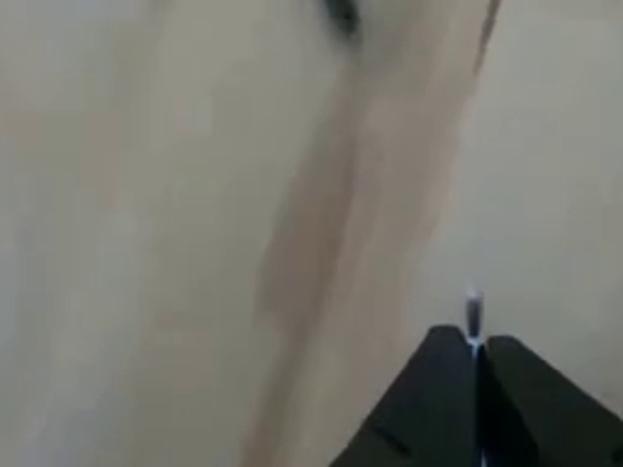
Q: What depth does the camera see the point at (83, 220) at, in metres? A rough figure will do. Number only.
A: 0.14
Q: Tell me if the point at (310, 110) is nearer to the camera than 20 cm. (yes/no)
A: yes
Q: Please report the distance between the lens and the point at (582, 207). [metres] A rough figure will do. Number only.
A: 0.12
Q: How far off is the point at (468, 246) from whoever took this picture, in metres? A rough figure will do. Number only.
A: 0.13
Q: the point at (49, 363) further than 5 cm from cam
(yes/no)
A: yes
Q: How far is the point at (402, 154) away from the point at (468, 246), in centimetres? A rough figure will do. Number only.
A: 2
